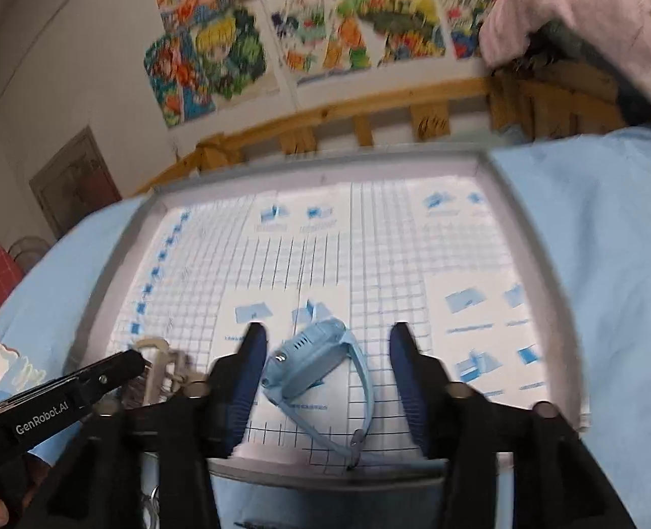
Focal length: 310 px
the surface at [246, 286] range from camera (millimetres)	233
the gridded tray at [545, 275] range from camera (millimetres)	167
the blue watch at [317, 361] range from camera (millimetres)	154
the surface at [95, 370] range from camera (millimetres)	133
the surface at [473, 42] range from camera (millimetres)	730
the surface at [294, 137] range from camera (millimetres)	999
